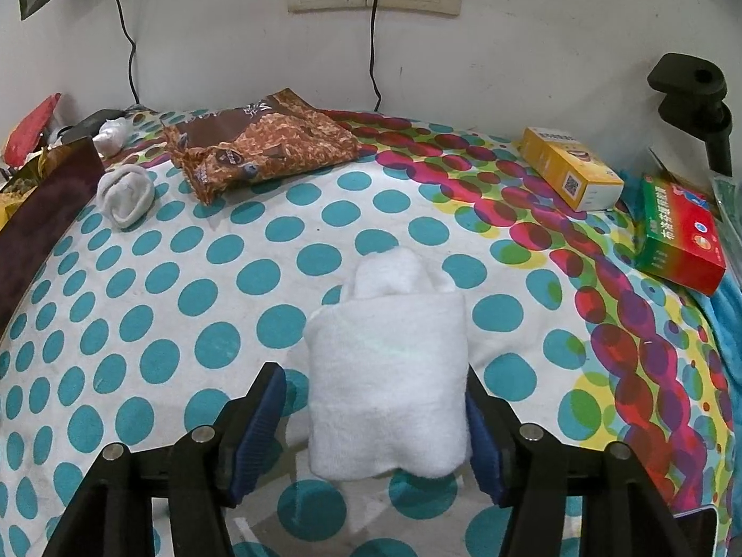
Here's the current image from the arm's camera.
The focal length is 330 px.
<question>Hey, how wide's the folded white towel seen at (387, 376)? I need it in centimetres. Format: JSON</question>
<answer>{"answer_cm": 4.7}</answer>
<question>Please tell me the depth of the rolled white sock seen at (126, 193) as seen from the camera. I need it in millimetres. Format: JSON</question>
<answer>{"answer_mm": 183}</answer>
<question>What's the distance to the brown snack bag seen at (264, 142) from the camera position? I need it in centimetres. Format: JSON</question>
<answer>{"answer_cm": 20.8}</answer>
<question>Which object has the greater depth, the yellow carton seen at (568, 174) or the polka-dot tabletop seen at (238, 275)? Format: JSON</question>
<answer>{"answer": "yellow carton"}</answer>
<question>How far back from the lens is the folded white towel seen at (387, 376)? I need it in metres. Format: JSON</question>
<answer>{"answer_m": 0.085}</answer>
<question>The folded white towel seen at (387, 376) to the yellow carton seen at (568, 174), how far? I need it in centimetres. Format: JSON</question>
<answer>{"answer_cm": 21.8}</answer>
